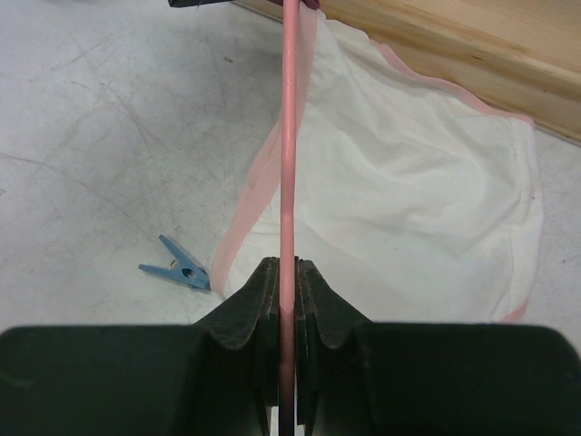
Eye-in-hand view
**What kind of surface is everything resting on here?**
It is a pale grey, scuffed surface with scratches and marks on it.

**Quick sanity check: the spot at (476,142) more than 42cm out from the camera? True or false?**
false

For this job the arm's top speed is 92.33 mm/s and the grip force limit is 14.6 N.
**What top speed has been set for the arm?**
The arm's top speed is set to 92.33 mm/s.

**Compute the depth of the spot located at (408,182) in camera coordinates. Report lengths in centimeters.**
27.8cm

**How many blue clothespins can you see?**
There is one blue clothespin.

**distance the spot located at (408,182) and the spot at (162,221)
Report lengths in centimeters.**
19.6cm

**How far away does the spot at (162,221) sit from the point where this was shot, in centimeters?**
28.1cm

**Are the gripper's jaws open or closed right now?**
The gripper's dark jaws look closed, or very nearly so.

